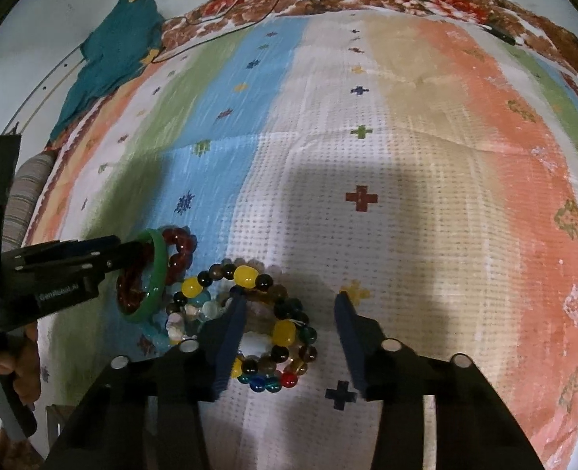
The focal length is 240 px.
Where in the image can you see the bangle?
(158, 276)

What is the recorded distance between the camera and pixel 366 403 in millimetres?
99

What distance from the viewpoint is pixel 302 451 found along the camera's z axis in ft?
0.306

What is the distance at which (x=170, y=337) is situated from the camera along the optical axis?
11.7 centimetres

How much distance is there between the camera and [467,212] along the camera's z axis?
4.93 inches

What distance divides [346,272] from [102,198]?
28.7cm

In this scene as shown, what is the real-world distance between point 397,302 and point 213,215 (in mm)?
136

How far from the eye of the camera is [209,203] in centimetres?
18.1

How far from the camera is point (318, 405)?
0.105 metres

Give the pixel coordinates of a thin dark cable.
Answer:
(215,37)

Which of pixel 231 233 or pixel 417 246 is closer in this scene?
pixel 417 246

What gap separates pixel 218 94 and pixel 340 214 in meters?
0.229

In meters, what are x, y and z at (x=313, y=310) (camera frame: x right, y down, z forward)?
(0.013, 0.041, 0.128)

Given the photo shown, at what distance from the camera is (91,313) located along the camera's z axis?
16.6 centimetres

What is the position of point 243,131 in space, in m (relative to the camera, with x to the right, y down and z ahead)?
(-0.041, -0.094, 0.207)

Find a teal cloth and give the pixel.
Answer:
(112, 58)

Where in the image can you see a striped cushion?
(21, 197)

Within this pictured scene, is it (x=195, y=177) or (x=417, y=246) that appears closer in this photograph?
(x=417, y=246)

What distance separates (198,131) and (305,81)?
0.125 m

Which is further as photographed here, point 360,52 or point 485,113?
point 360,52

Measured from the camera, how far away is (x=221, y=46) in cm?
35.0
